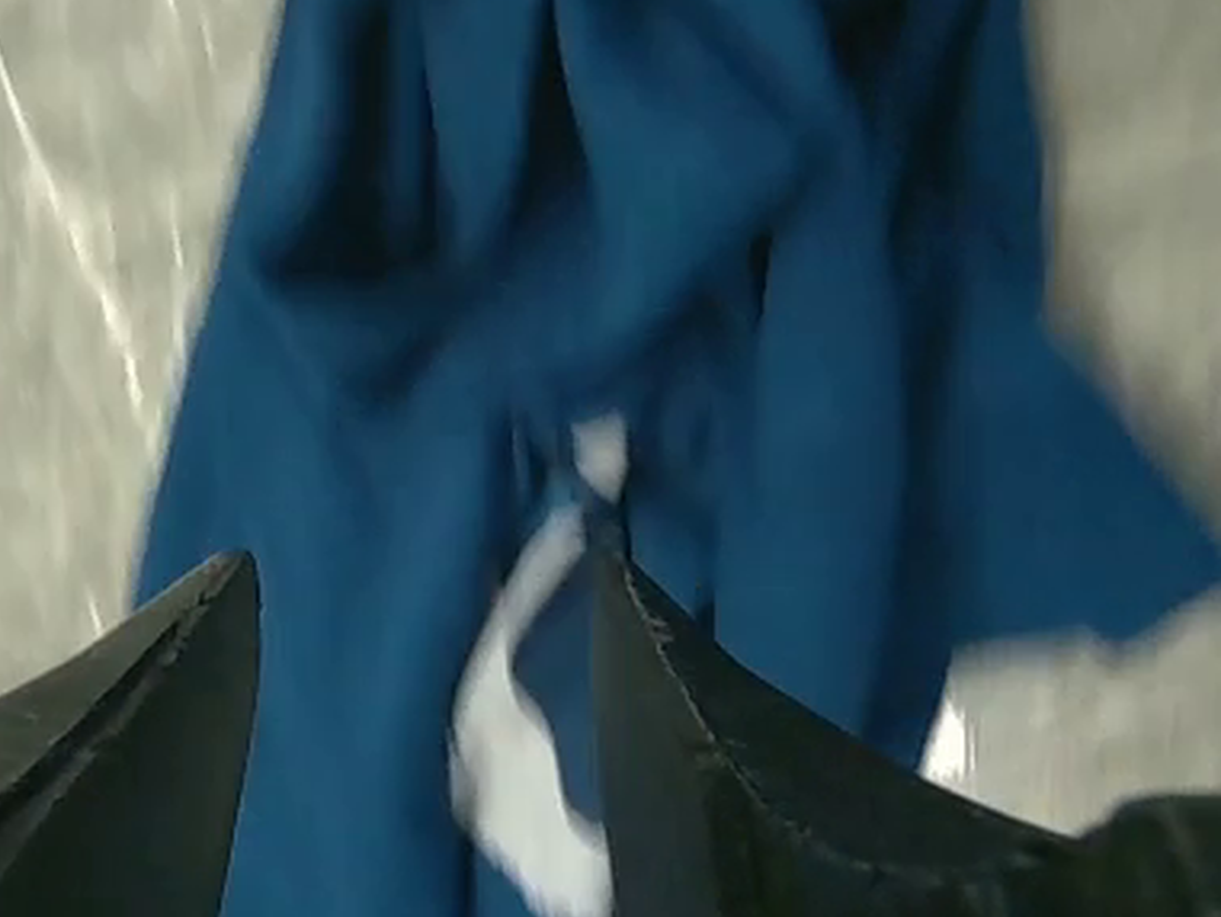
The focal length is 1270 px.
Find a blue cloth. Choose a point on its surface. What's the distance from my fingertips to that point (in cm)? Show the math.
Where the fingertips would meet: at (419, 586), depth ≈ 14.9 cm
Blue cloth: at (648, 129), depth ≈ 20.1 cm
Forward = object depth − fingertip depth = 20.1 − 14.9 = 5.2 cm
Right of the fingertips ≈ 3.5 cm
Down from the fingertips ≈ -6.6 cm
Total distance = √(forward² + right² + down²) = √(5.2² + 3.5² + (-6.6)²) = 9.1 cm
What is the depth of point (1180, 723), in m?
0.221
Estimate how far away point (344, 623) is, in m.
0.292
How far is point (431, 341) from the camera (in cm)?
24.0
